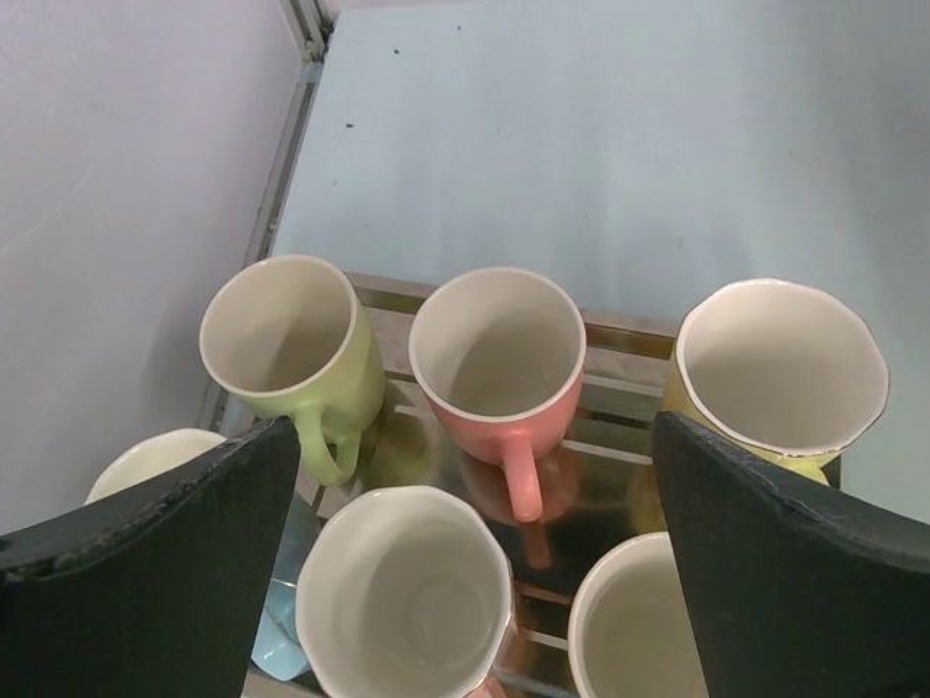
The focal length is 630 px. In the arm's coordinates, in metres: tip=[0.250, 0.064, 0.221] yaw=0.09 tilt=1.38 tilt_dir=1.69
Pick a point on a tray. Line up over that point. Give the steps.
Tray: pixel (599, 486)
Going straight down, the gripper lands at: (531, 578)
Gap right in the picture ≈ 0.041 m
Gap up in the picture ≈ 0.049 m
Picture right, in the arm's axes = (cos(yaw), sin(yaw)) = (cos(0.09), sin(0.09)) = (0.996, 0.090)
Picture up, in the arm's axes = (-sin(yaw), cos(yaw)) = (-0.090, 0.996)
Move = gap right × picture right + gap up × picture up = 0.041 × (0.996, 0.090) + 0.049 × (-0.090, 0.996) = (0.036, 0.052) m
Target = tip + move = (0.250, 0.064) + (0.036, 0.052) = (0.286, 0.116) m
Distance to move = √(0.036² + 0.052²) = 0.063 m
Lined up to begin with (within 0.02 m)? 0.063 ≥ 0.02, so no
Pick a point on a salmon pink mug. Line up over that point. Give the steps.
Salmon pink mug: pixel (497, 333)
Going straight down, the gripper lands at: (531, 578)
Gap right in the picture ≈ -0.009 m
Gap up in the picture ≈ 0.116 m
Picture right, in the arm's axes = (cos(yaw), sin(yaw)) = (cos(0.09), sin(0.09)) = (0.996, 0.090)
Picture up, in the arm's axes = (-sin(yaw), cos(yaw)) = (-0.090, 0.996)
Move = gap right × picture right + gap up × picture up = -0.009 × (0.996, 0.090) + 0.116 × (-0.090, 0.996) = (-0.019, 0.115) m
Target = tip + move = (0.250, 0.064) + (-0.019, 0.115) = (0.231, 0.179) m
Distance to move = √((-0.019)² + 0.115²) = 0.117 m
Lined up to begin with (within 0.02 m)? 0.117 ≥ 0.02, so no
